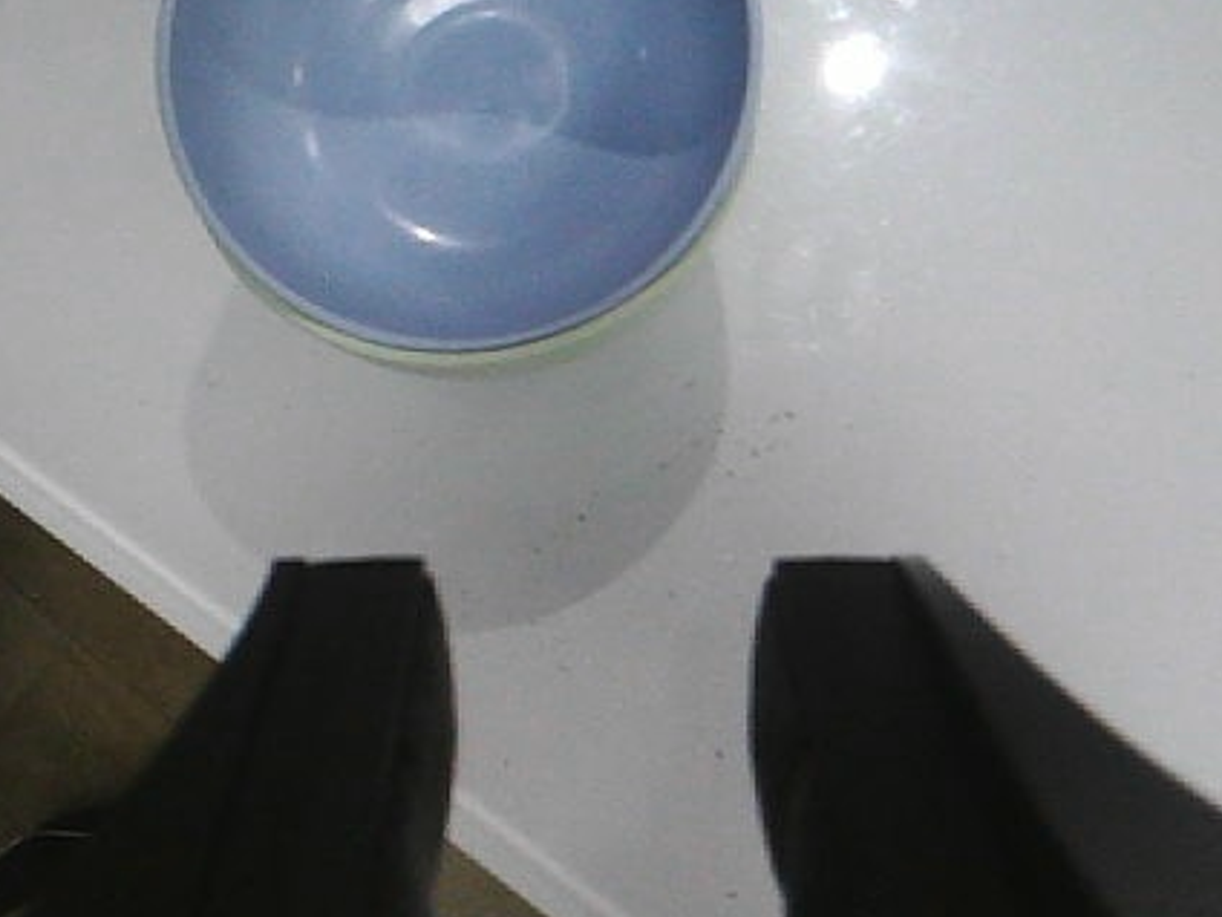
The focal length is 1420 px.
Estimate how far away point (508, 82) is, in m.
0.373
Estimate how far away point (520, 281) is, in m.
0.353
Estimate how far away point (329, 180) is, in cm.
35.8
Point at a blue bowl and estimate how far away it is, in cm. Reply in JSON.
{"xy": [456, 27], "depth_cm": 37.5}
